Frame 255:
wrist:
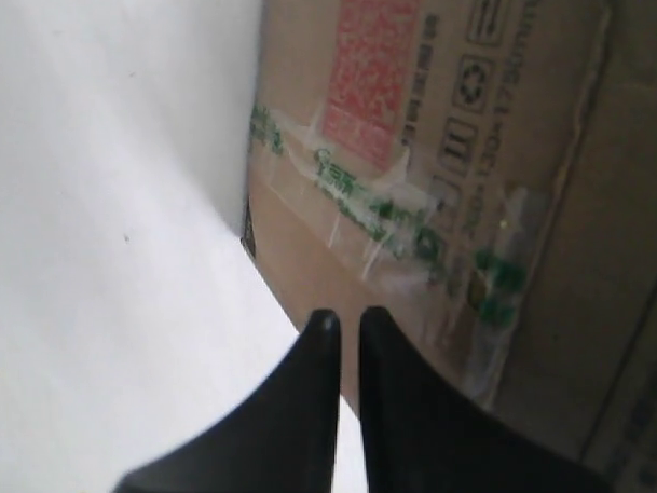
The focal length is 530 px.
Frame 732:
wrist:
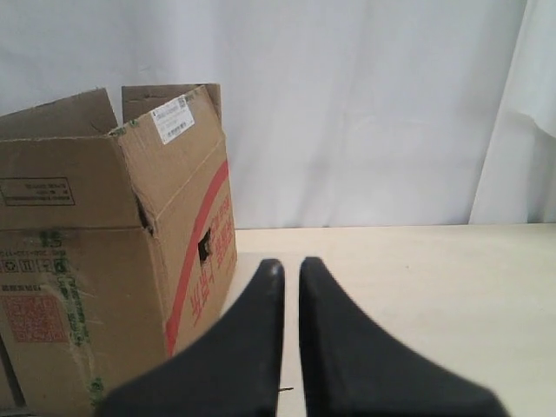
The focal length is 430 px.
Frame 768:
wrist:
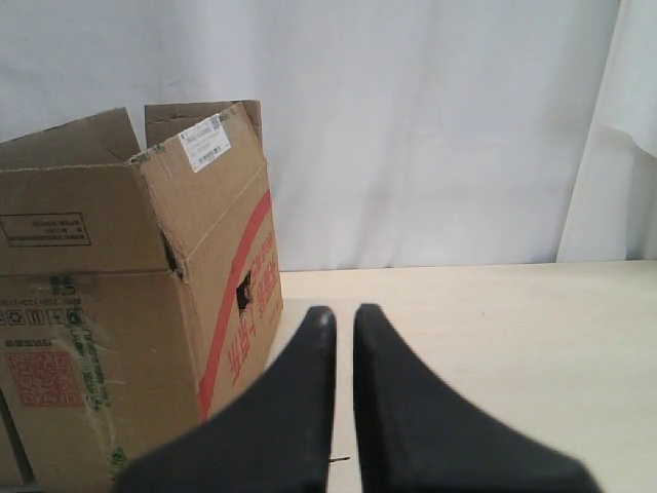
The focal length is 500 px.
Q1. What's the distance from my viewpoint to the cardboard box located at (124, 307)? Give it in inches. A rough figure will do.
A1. About 11 inches

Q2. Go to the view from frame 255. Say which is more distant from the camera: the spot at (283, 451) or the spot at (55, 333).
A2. The spot at (55, 333)

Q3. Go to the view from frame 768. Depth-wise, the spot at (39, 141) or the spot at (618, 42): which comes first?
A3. The spot at (39, 141)

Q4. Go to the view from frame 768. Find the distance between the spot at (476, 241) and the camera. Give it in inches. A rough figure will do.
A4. About 29 inches

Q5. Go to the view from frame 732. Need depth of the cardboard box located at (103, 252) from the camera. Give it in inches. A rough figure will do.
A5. About 11 inches

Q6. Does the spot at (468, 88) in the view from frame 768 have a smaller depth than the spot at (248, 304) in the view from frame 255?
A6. No

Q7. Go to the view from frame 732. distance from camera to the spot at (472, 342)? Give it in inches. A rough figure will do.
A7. About 18 inches

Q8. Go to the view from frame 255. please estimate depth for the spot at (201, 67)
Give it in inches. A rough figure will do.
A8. About 9 inches

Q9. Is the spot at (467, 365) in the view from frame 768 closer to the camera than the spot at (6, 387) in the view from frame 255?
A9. No

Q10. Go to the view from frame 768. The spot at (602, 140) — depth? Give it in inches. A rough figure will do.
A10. About 27 inches

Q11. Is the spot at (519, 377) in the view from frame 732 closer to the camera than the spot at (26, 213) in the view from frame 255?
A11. No

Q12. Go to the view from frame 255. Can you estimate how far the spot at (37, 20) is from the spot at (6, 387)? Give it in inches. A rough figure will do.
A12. About 6 inches

